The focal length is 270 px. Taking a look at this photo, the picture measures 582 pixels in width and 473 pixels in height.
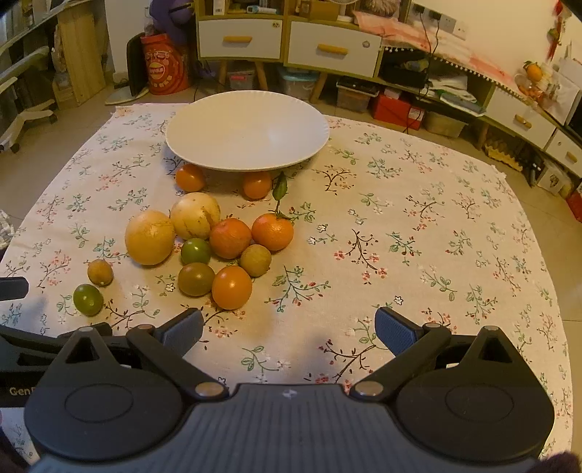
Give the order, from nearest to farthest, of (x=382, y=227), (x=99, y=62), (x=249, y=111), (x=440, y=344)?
(x=440, y=344) < (x=382, y=227) < (x=249, y=111) < (x=99, y=62)

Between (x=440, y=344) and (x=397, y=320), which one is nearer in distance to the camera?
(x=440, y=344)

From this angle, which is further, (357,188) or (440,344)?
(357,188)

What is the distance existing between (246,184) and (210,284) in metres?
0.121

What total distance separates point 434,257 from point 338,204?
0.121 meters

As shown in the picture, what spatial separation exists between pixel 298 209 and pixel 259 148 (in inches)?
4.64

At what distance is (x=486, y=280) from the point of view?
0.246 meters

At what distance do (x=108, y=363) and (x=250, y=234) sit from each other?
18.9cm

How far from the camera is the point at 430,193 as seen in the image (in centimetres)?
32.2

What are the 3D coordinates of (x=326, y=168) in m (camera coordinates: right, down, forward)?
(0.047, -0.099, 0.328)

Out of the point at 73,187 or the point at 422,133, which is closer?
the point at 73,187

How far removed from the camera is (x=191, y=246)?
0.745ft

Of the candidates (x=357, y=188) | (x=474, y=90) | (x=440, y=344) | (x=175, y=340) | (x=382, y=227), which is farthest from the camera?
(x=474, y=90)

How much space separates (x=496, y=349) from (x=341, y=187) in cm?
26.7

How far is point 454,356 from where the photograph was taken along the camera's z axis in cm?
7.6

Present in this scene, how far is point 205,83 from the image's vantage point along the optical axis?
1142 millimetres

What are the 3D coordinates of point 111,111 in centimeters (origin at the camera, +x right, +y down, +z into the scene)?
(-91.8, -70.4, 104.9)

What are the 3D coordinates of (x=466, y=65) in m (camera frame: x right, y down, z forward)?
(0.729, -0.746, 0.739)

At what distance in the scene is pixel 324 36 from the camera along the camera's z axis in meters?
0.809

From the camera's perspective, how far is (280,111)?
367mm

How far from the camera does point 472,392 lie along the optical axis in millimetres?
46

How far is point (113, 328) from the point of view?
0.193 meters

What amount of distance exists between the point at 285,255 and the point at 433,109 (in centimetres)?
113.6
